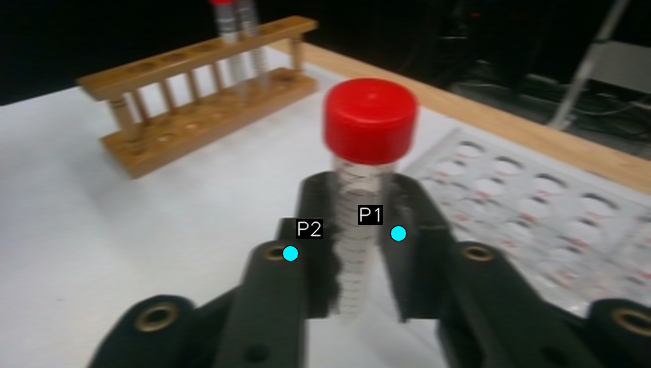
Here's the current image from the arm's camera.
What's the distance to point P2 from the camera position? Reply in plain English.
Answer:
Measured from the camera, point P2 is 69 mm away.
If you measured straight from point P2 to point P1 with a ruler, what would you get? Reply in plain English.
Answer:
Between point P2 and point P1, the distance is 28 mm.
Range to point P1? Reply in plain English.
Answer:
The photo places point P1 at a depth of 81 mm.
